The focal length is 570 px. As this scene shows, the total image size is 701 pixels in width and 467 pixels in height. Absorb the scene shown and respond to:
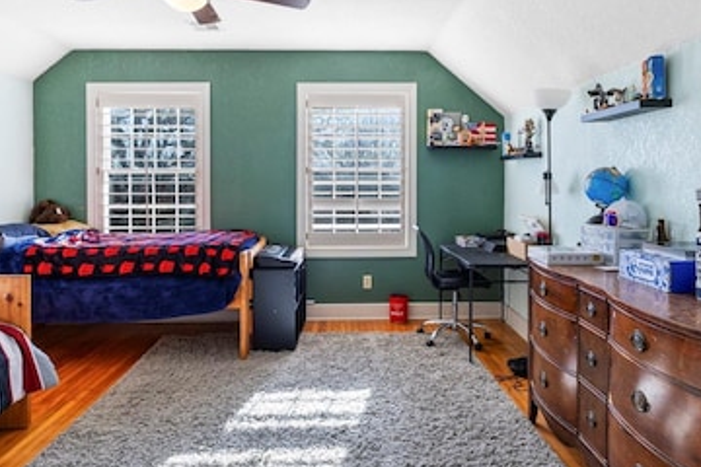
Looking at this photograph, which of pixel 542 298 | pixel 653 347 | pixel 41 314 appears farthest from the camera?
pixel 41 314

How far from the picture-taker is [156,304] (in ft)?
13.0

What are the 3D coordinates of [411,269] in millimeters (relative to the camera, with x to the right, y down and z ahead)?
(549, 302, 5076)

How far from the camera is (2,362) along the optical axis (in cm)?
272

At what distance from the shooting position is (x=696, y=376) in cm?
166

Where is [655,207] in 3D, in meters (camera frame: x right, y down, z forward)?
(1.49, -0.14, 2.74)

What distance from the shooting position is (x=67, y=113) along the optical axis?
4935 mm

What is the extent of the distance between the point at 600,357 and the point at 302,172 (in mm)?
3207

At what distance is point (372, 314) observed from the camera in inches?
200

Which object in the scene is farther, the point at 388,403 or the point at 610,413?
the point at 388,403

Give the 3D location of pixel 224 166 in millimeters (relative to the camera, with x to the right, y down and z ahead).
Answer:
(-1104, -607, 4969)

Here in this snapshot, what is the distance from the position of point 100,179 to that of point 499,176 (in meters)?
3.54

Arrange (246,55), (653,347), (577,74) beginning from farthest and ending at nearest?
(246,55) → (577,74) → (653,347)

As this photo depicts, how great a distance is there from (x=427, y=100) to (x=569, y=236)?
1853 millimetres

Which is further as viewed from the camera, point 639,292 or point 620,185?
point 620,185

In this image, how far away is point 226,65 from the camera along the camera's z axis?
15.9 ft

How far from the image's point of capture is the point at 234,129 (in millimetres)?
4927

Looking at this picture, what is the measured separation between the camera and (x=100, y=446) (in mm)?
2777

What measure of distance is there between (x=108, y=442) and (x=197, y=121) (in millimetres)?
2888

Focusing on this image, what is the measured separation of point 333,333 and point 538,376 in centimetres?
202

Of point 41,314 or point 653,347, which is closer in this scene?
point 653,347

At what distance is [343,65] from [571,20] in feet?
7.86

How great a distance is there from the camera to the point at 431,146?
4948 mm
